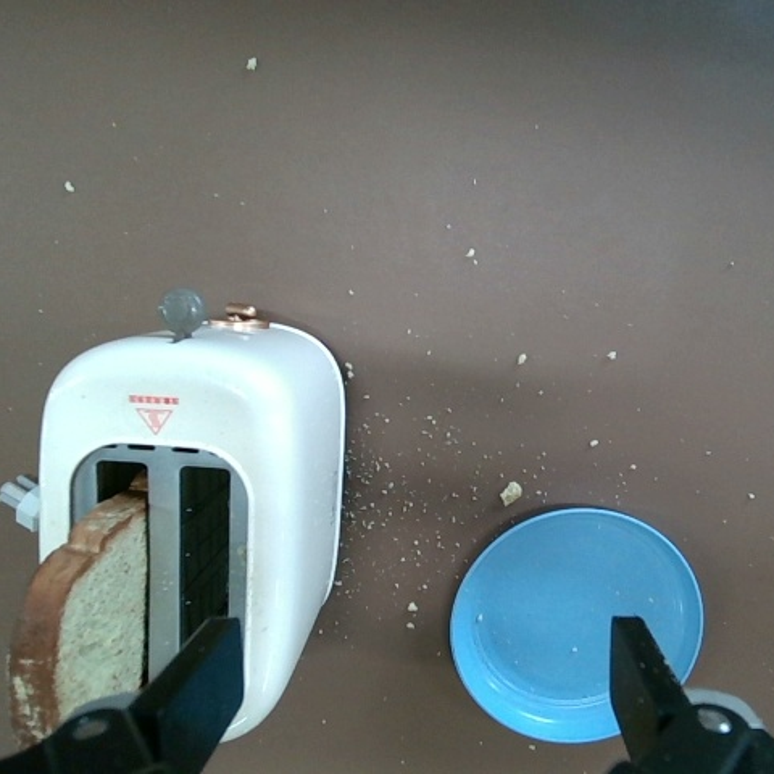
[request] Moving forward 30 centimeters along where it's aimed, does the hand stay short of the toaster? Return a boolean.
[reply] false
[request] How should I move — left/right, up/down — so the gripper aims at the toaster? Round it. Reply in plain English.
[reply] Move 11 centimeters left and 4 centimeters up to align with the toaster.
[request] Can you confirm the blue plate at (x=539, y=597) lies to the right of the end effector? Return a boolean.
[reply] true
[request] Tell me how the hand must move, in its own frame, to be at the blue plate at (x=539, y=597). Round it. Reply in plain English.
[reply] In the end effector's own frame, reaching the blue plate at (x=539, y=597) takes a move of 7 centimeters right, 13 centimeters down and 32 centimeters forward.
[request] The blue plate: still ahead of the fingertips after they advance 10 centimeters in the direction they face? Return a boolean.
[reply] true
